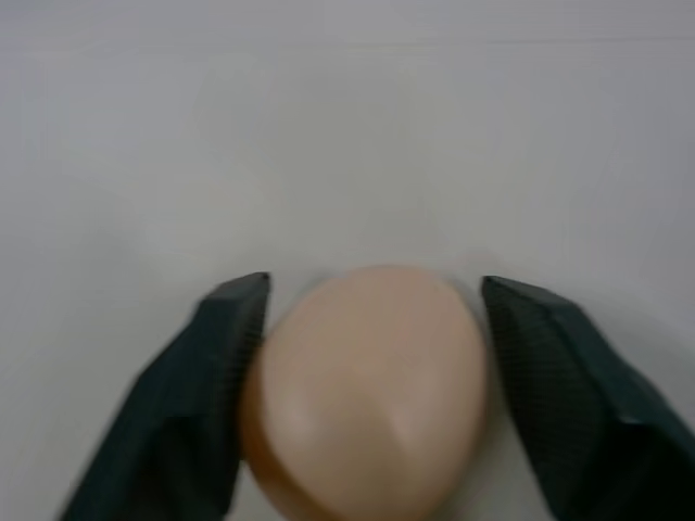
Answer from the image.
- Guess how far the spot at (300, 475) is from the lens.
- Depth: 0.066 meters.
- how far apart the spot at (434, 371) and the spot at (374, 321)
- 0.014 meters or so.
- The spot at (441, 392) to the spot at (413, 388), how far?
- roughly 0.005 meters
- Where along the depth axis is the spot at (374, 321), counting from the camera?
- Depth: 0.078 meters.
- How far does the spot at (337, 345) lie from the point of view of this shot?
- Somewhere near 0.074 meters.
- Less than 0.2 meters between the lens and the spot at (441, 392)? True or false?
- True.
